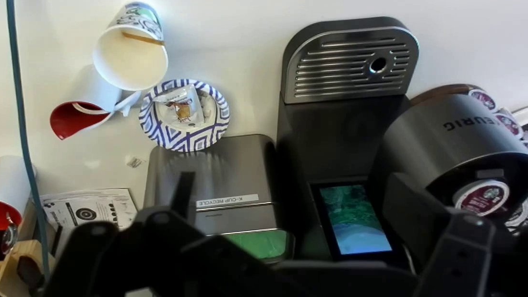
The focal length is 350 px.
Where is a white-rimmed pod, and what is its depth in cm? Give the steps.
Location: (481, 198)
Endpoints: (451, 198), (508, 198)
Apparent size = 508 - 451 = 57 px
Real size ≈ 5.5 cm
Depth = focal length * real size / apparent size = 350 * 5.5 / 57 = 33.8 cm
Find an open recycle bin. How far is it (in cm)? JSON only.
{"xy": [221, 167], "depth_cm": 61.1}
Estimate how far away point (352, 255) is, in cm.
37.7
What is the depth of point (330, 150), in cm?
49.3
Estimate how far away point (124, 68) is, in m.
0.459
